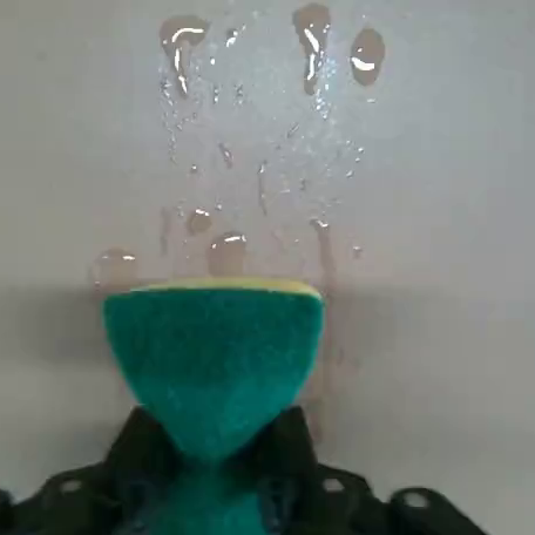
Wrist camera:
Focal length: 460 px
Of the sponge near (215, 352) and the droplet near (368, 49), how many sit further left in the photo than the droplet: none or one?
Answer: one
Pick the item nearer the photo's left edge: the sponge or the droplet?
Answer: the sponge
Which has less clearance from the photo's top edge, the sponge or the droplet?
Answer: the droplet
